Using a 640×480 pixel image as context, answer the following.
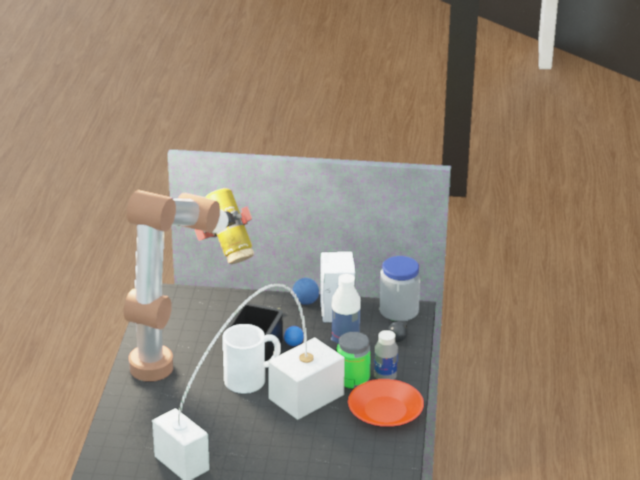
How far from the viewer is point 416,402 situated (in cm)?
299.4

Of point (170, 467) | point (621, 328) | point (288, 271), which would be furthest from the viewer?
point (621, 328)

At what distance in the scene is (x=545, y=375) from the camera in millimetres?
4500

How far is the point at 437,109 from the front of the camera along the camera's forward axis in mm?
5904

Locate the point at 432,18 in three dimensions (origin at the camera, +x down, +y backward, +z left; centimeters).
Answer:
(-93.5, -661.2, -47.5)

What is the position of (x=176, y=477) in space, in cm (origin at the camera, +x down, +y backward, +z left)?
(42.9, -282.9, 25.9)

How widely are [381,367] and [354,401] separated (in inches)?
4.07

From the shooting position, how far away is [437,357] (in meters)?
3.829

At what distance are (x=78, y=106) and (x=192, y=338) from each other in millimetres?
2878

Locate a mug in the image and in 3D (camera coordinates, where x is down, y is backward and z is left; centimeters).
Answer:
[246,357], at (22.5, -299.7, 14.1)

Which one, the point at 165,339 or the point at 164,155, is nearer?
the point at 165,339

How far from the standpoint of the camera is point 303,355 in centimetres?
298.2

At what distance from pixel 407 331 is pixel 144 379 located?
1.773 ft

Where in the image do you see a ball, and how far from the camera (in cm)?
[398, 331], 316.2 cm

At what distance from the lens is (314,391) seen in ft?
9.741

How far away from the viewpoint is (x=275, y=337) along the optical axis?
3.052m

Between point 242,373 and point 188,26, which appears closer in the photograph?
point 242,373

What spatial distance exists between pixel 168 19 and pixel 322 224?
3.124 metres

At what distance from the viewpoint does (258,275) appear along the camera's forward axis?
375.8 centimetres
